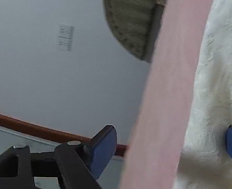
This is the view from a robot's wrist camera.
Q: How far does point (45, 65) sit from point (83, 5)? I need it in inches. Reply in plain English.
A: distance from point (83, 5) to point (45, 65) is roughly 20.5 in
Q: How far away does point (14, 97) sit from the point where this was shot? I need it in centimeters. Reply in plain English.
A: Point (14, 97) appears at a camera distance of 190.6 cm.
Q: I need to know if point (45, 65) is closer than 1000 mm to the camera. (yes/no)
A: No
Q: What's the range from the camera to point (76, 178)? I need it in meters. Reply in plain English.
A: The range from the camera to point (76, 178) is 0.075 m.
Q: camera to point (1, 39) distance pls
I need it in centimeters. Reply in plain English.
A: Measured from the camera, point (1, 39) is 169.5 cm away.
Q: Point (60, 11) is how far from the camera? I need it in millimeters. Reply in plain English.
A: From the lens, point (60, 11) is about 1557 mm away.
